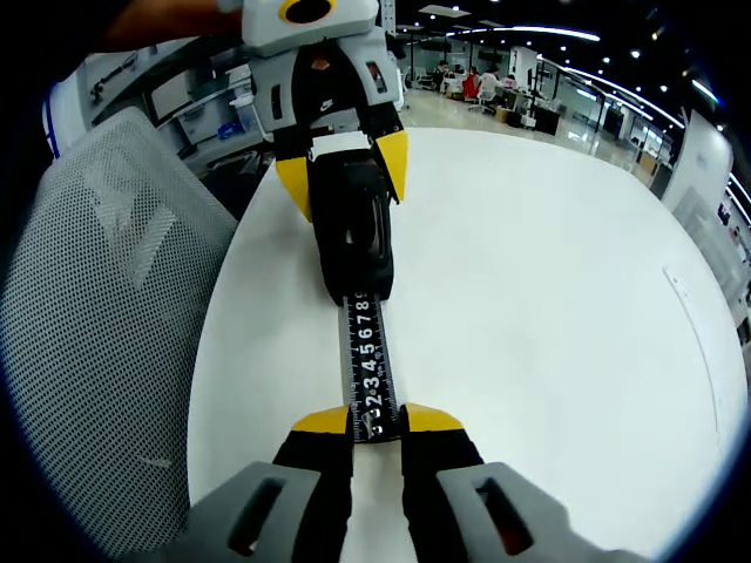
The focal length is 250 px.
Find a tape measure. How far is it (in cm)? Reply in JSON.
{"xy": [373, 405], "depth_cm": 11.5}
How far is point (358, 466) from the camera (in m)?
0.106
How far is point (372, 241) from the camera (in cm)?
13.6
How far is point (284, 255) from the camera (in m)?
0.205
